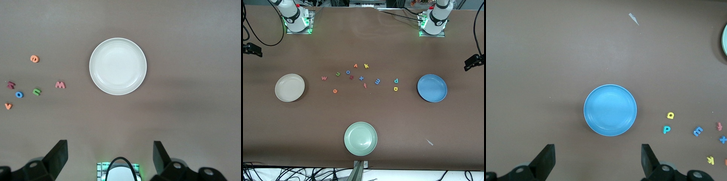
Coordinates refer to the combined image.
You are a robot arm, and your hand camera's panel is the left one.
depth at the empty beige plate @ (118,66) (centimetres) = 52.2
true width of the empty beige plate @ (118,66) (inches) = 7.8
